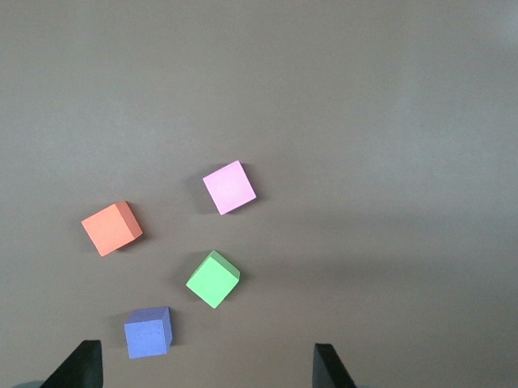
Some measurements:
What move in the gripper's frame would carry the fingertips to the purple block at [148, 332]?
Left 121 millimetres; down 143 millimetres; forward 396 millimetres
